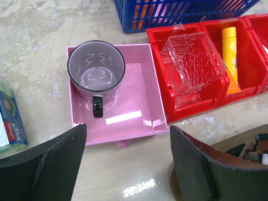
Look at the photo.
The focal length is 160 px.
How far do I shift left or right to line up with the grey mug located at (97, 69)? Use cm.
Looks like 7.0 cm to the left.

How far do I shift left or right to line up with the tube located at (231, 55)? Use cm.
Looks like 22.6 cm to the right.

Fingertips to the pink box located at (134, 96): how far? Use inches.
Something like 7.8 in.

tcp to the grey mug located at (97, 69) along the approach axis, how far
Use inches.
Still 7.3 in.

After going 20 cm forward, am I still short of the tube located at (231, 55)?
Yes.

